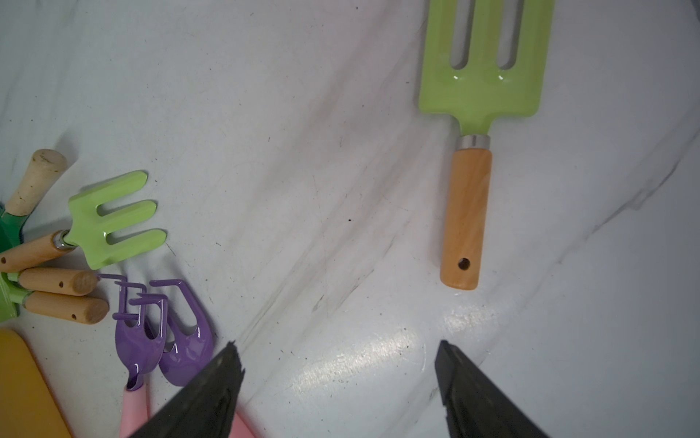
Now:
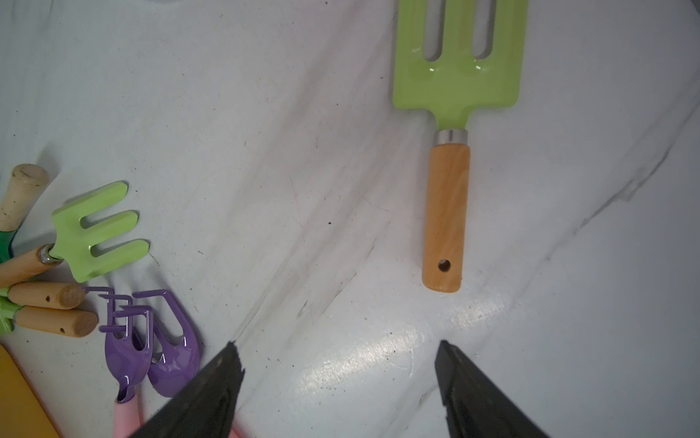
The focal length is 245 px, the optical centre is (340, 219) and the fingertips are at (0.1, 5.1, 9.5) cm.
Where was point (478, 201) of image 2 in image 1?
[496, 204]
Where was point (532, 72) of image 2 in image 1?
[552, 85]
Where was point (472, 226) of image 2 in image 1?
[490, 228]
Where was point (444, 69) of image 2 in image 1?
[469, 77]
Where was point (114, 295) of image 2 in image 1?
[128, 283]
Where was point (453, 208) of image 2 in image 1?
[475, 209]
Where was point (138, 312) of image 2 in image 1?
[152, 300]
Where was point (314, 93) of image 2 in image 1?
[340, 94]
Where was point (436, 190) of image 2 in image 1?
[459, 192]
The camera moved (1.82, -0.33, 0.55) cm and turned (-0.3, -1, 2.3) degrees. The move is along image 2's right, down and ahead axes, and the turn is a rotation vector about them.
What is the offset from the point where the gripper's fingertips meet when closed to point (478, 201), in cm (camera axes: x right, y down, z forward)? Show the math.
Same point in image 1: (496, 204)
Lens distortion: small
With the camera's turn undone = (496, 204) rotated by (0.3, 1, -2.3) degrees = (501, 196)
Parallax in x = 501 - 478 = 23 px
Pixels from centre = 501 - 340 = 161 px
Depth = (focal length * move right - pixels from centre * move ahead) / parallax = (245 * 1.82 - 161 * 0.55) / 23 = (445.9 - 88.55) / 23 = 357.35 / 23 = 15.5 cm
Right of the camera = (x - centre x) * depth / focal length = (478 - 340) * 15.5 / 245 = 8.7 cm
Down from the camera = (y - centre y) * depth / focal length = (201 - 219) * 15.5 / 245 = -1.1 cm
Offset = (right, down, depth) - fingertips = (8.7, -1.1, 15.5) - (0.1, 5.1, 9.5) = (8.6, -6.2, 6.0) cm
Is that point where the fingertips would close? no
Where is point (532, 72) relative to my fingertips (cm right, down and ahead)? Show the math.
Same point in image 1: (552, 85)
Lens distortion: small
With the camera's turn undone = (552, 85) rotated by (0.3, 1, -2.3) degrees = (555, 73)
Parallax in x = 555 - 532 = 23 px
Pixels from centre = 555 - 340 = 215 px
Depth = (focal length * move right - pixels from centre * move ahead) / parallax = (245 * 1.82 - 215 * 0.55) / 23 = (445.9 - 118.25) / 23 = 327.65 / 23 = 14.2 cm
Right of the camera ≈ 11.1 cm
Down from the camera ≈ -7.9 cm
Offset = (right, down, depth) - fingertips = (11.1, -7.9, 14.2) - (0.1, 5.1, 9.5) = (11.0, -13.0, 4.7) cm
Is that point where the fingertips would close? no
